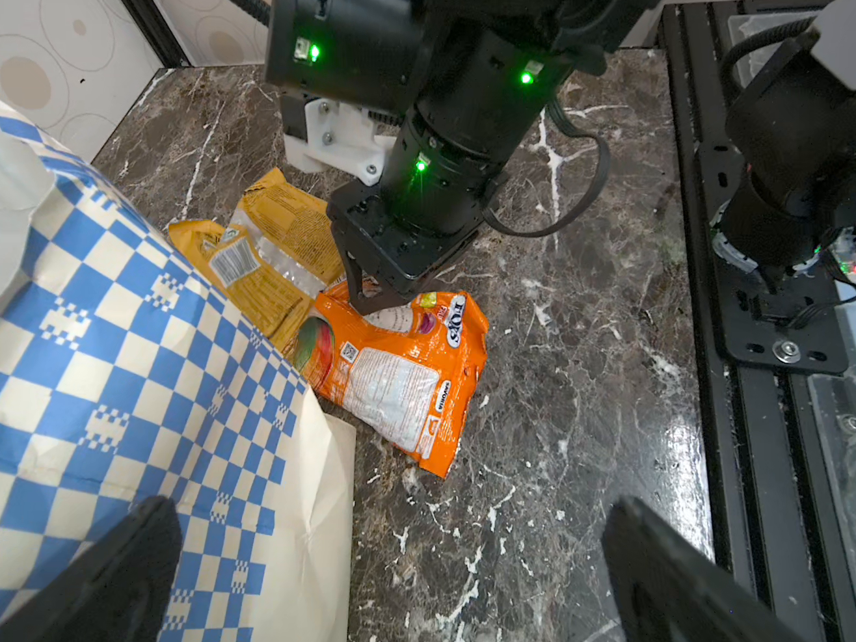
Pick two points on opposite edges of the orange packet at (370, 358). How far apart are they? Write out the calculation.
Real size ≈ 13.7 cm
Edges: (298, 335), (474, 391)
Size in pixels = √((474 − 298)² + (391 − 335)²) = 185 px
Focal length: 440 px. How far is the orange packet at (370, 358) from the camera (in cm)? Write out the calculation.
Depth = focal length × real size ÷ size in pixels = 440 × 13.7 ÷ 185 = 32.6 cm
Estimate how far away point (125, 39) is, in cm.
67.0
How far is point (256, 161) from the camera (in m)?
0.527
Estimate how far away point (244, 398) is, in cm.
20.5
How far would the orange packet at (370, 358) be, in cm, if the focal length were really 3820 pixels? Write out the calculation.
Depth = focal length × real size ÷ size in pixels = 3820 × 13.7 ÷ 185 = 282.9 cm
